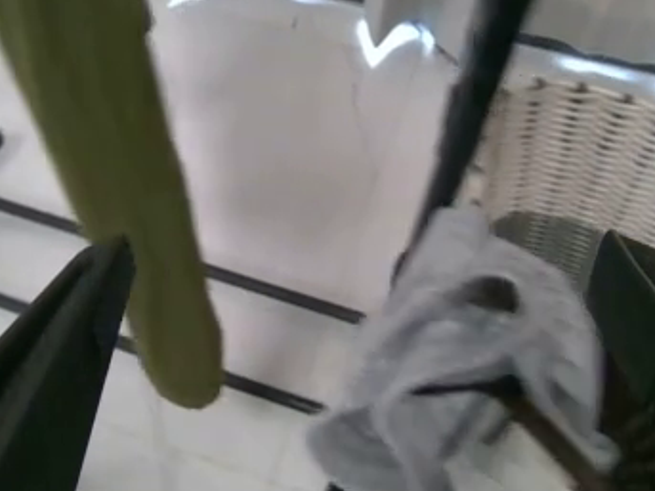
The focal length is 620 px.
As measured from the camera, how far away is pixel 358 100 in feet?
3.682

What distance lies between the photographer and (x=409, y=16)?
3.829 ft

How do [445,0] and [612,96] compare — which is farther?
[445,0]

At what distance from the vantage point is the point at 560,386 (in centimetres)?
31.7

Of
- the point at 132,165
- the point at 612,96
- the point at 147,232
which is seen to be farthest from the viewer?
the point at 612,96

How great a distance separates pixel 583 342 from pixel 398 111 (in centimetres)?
84.9

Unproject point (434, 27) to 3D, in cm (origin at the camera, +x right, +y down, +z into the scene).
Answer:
(19.9, -40.7, 116.9)

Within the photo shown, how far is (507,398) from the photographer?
0.323 meters

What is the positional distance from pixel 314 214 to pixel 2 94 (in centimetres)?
60.7

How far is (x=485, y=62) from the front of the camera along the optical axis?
0.380 metres

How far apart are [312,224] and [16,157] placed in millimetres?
507

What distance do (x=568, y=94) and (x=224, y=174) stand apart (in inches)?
23.88

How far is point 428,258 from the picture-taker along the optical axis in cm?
40.5

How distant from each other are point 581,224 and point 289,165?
20.94 inches

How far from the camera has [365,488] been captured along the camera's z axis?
44.7 centimetres

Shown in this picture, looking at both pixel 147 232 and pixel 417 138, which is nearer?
pixel 147 232

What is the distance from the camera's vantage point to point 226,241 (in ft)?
3.108

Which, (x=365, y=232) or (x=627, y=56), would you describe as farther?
(x=627, y=56)

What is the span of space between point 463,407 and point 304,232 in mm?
651

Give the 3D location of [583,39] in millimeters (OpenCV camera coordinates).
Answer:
(474, -382, 1159)

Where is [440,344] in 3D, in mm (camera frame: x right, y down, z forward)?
(57, 51, 315)

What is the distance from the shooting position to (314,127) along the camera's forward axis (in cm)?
108.4

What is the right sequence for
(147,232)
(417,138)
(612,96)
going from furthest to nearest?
(417,138) > (612,96) > (147,232)
